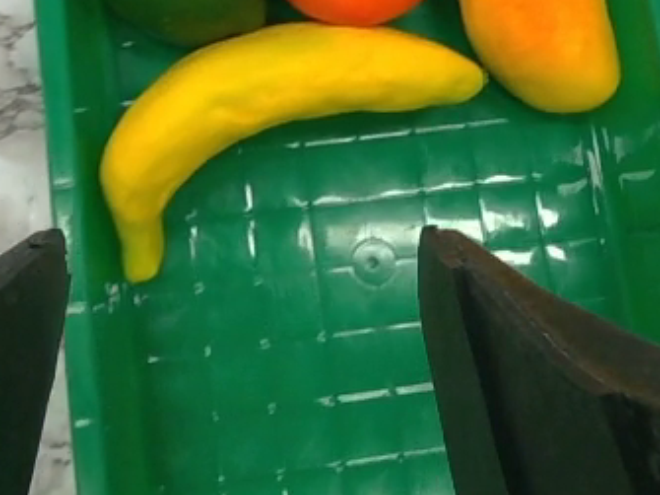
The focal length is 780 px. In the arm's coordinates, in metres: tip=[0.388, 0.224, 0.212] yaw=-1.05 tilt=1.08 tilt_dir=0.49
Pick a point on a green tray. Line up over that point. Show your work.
Green tray: at (263, 474)
Where the gripper would land: (249, 285)
Offset right in the picture ≈ 0.005 m
Offset up in the picture ≈ -0.078 m
Picture right, in the arm's axes = (cos(yaw), sin(yaw)) = (cos(-1.05), sin(-1.05)) = (0.498, -0.867)
Picture up, in the arm's axes = (-sin(yaw), cos(yaw)) = (0.867, 0.498)
Move = offset right × picture right + offset up × picture up = 0.005 × (0.498, -0.867) + (-0.078) × (0.867, 0.498) = (-0.065, -0.043) m
Target = tip + move = (0.388, 0.224) + (-0.065, -0.043) = (0.323, 0.181) m
Length of the move = √((-0.065)² + (-0.043)²) = 0.078 m
Lined up to begin with (within 0.02 m)? 0.078 ≥ 0.02, so no
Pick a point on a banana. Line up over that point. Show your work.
Banana: at (272, 75)
Where the gripper would land: (249, 285)
Offset right in the picture ≈ 0.009 m
Offset up in the picture ≈ 0.071 m
Picture right, in the arm's axes = (cos(yaw), sin(yaw)) = (cos(-1.05), sin(-1.05)) = (0.498, -0.867)
Picture up, in the arm's axes = (-sin(yaw), cos(yaw)) = (0.867, 0.498)
Move = offset right × picture right + offset up × picture up = 0.009 × (0.498, -0.867) + 0.071 × (0.867, 0.498) = (0.066, 0.028) m
Target = tip + move = (0.388, 0.224) + (0.066, 0.028) = (0.454, 0.252) m
Length of the move = √(0.066² + 0.028²) = 0.072 m
Lined up to begin with (within 0.02 m)? 0.072 ≥ 0.02, so no
